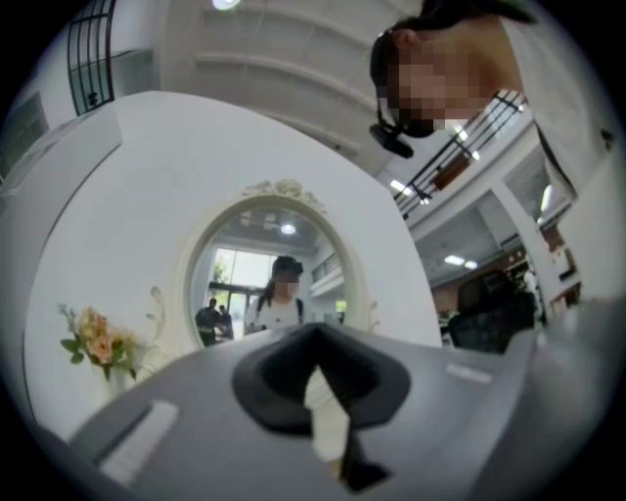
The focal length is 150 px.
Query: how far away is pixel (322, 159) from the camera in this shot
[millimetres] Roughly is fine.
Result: 828
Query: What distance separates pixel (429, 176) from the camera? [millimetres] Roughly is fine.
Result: 2656
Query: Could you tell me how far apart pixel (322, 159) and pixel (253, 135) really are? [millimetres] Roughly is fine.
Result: 431
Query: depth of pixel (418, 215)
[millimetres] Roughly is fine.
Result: 2570
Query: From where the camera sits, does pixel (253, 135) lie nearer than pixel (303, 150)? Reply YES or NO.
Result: YES
